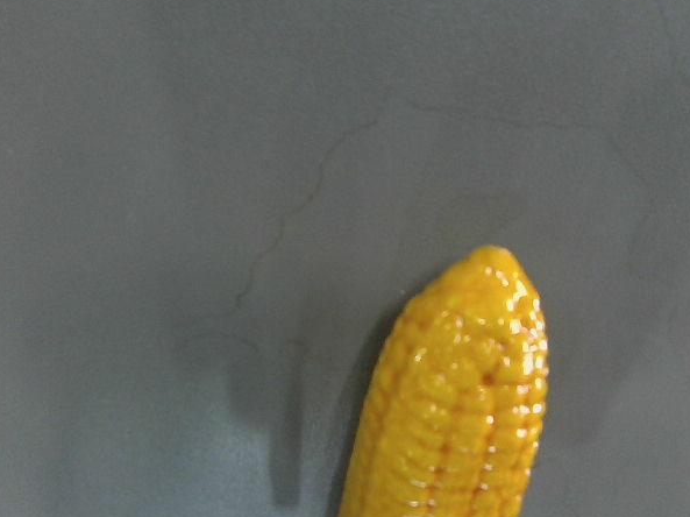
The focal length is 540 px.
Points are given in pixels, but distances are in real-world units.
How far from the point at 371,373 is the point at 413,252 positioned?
3.5cm

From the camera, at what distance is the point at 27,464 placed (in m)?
0.150

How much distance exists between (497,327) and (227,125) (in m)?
0.075

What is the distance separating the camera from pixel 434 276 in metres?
0.135

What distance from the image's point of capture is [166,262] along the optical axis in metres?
0.131

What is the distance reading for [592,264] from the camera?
0.135 m

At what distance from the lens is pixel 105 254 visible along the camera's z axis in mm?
130

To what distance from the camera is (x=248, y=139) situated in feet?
0.401

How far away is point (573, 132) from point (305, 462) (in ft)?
0.367

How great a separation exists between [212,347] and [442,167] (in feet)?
0.243

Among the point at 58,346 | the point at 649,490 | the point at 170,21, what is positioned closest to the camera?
the point at 170,21

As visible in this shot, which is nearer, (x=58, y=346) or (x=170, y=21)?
(x=170, y=21)

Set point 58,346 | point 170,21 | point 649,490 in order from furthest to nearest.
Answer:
1. point 649,490
2. point 58,346
3. point 170,21

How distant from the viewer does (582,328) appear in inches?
5.57

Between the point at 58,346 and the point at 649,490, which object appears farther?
the point at 649,490

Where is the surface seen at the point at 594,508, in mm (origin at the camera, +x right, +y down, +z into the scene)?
(75, 75, 162)

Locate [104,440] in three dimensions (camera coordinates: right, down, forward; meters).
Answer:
(-0.067, 0.051, 0.148)

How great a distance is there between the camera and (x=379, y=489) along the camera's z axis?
0.127 metres

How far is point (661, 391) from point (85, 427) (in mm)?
159

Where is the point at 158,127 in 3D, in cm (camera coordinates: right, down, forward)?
(-4.2, -2.9, 12.1)

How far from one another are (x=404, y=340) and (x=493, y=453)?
3.2 cm

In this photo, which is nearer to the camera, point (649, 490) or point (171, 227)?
point (171, 227)

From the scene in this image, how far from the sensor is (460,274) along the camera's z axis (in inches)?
4.84
